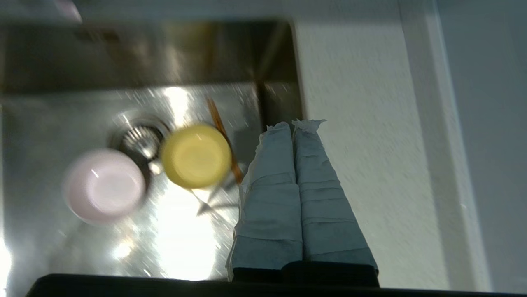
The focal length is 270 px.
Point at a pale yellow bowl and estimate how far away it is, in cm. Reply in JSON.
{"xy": [196, 157], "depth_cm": 50.6}
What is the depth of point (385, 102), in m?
0.370
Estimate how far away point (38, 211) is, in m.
0.456
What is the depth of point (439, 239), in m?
0.360
